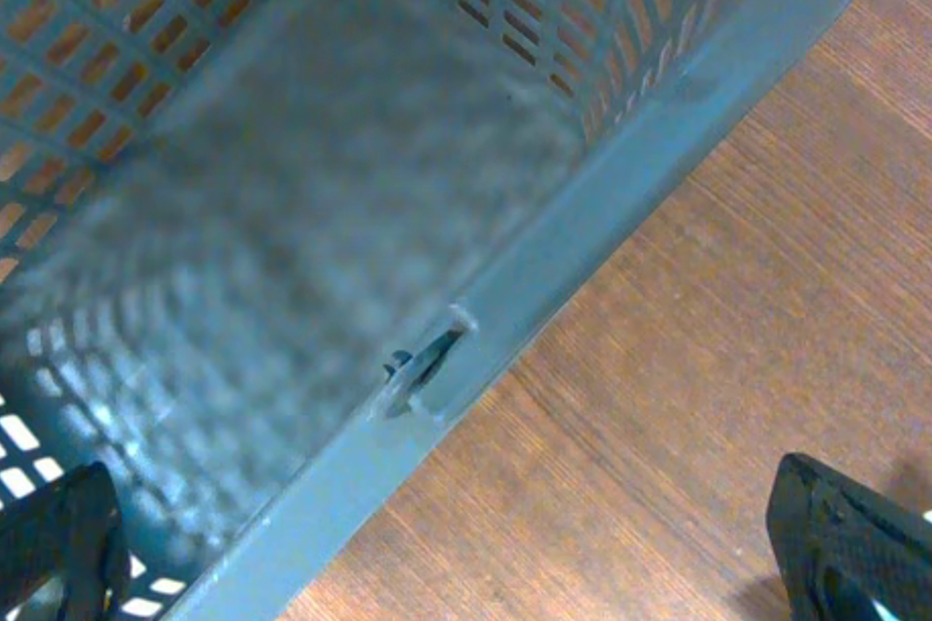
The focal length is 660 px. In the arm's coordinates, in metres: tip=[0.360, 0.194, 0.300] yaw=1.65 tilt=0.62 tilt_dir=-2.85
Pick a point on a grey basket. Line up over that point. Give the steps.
Grey basket: at (15, 17)
Spot straight below the gripper: (527, 396)
Gap right in the picture ≈ -0.217 m
Gap up in the picture ≈ 0.168 m
Picture right, in the arm's axes = (cos(yaw), sin(yaw)) = (cos(1.65), sin(1.65)) = (-0.079, 0.997)
Picture up, in the arm's axes = (-sin(yaw), cos(yaw)) = (-0.997, -0.079)
Move = gap right * picture right + gap up * picture up = -0.217 * (-0.079, 0.997) + 0.168 * (-0.997, -0.079) = (-0.150, -0.230) m
Goal = tip + move = (0.360, 0.194) + (-0.150, -0.230) = (0.210, -0.036) m
Length of the move = sqrt((-0.150)^2 + (-0.230)^2) = 0.275 m
Already lined up (within 0.02 m)? 0.275 >= 0.02, so no
